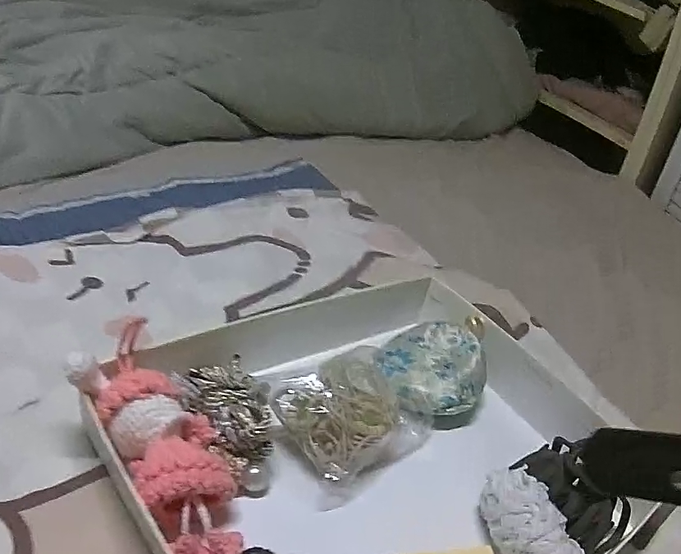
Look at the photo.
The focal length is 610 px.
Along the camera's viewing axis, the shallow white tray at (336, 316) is 47.9 cm out.
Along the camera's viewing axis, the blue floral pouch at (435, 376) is 43.7 cm out.
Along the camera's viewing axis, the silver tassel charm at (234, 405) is 36.4 cm out.
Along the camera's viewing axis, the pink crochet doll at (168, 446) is 31.6 cm out.
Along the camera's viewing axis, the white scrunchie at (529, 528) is 32.3 cm out.
